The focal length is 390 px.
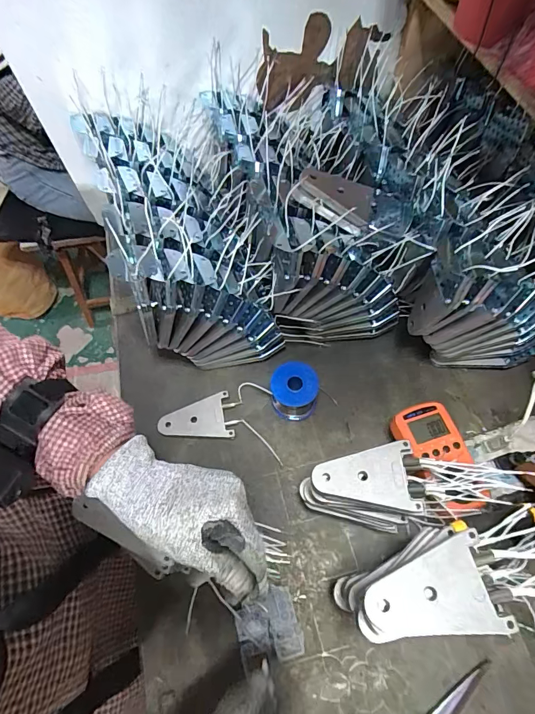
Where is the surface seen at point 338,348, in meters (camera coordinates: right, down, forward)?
(0.109, -0.014, 0.605)

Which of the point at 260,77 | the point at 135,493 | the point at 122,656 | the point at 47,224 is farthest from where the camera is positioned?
the point at 47,224

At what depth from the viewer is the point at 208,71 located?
554 millimetres

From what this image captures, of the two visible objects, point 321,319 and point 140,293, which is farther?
point 321,319

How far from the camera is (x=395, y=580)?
0.977 ft

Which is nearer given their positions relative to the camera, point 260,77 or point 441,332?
point 441,332

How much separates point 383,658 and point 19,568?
38.0 centimetres

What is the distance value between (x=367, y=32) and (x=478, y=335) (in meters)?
0.443

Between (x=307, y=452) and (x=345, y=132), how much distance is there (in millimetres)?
469

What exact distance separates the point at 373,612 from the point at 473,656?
0.235 meters

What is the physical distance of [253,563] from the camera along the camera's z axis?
0.289 m

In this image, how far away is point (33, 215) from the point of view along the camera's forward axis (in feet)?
3.673

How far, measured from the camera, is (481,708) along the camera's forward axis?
0.403m

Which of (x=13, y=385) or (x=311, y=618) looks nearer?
(x=13, y=385)

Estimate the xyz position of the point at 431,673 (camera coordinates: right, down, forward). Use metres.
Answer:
(0.174, 0.336, 0.419)

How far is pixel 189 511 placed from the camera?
0.922ft

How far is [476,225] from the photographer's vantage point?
1.461ft

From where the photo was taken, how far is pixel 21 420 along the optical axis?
0.307 meters

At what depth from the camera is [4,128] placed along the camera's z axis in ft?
3.116

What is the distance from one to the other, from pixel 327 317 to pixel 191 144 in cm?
36.0

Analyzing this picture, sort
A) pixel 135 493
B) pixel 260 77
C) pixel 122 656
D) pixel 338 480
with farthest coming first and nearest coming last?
1. pixel 260 77
2. pixel 122 656
3. pixel 338 480
4. pixel 135 493

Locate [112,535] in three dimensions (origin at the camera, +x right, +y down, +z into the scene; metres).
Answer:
(-0.143, 0.164, 0.363)

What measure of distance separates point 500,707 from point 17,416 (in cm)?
54.1
